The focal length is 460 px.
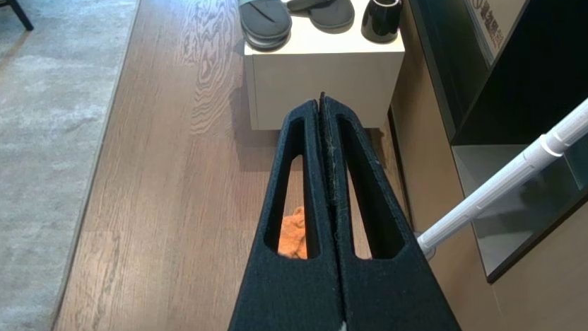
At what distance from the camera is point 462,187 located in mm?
903

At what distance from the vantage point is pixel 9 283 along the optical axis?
114.1 cm

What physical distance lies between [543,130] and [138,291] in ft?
3.29

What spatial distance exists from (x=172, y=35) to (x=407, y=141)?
0.97 m

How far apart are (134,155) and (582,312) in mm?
1171

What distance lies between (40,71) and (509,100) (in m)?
1.49

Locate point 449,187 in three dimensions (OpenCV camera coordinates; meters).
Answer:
(0.324, 0.045, 0.974)

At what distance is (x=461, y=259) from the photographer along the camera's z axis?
0.95 m

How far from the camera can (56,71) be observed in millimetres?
1538

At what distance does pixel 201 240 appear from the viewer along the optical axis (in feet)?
4.02

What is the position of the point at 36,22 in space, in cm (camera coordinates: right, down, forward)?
(-100.6, -55.4, 167.1)

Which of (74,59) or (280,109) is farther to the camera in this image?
(74,59)

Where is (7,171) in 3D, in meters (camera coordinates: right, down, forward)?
(-0.862, 0.018, 1.317)

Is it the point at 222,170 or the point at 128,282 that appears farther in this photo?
the point at 222,170

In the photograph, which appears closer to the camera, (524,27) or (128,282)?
(524,27)

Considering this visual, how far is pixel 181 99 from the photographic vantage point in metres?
1.49

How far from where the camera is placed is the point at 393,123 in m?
1.44

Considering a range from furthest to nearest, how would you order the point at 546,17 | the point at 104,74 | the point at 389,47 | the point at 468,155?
the point at 104,74
the point at 389,47
the point at 468,155
the point at 546,17

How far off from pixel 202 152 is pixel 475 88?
2.695 ft

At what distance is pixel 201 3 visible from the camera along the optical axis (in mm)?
1766

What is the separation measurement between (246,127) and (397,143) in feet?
1.55

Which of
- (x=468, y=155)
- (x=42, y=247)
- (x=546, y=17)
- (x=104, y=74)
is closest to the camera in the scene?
(x=546, y=17)

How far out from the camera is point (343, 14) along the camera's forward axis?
1097 mm
